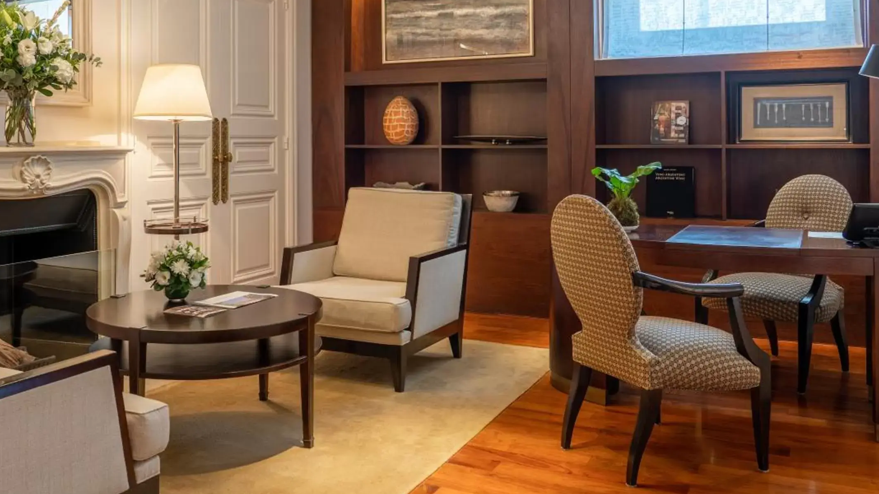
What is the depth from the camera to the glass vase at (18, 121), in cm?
402.3
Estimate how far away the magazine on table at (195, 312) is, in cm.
327.3
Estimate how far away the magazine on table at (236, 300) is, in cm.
352.7
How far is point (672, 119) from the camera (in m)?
5.465
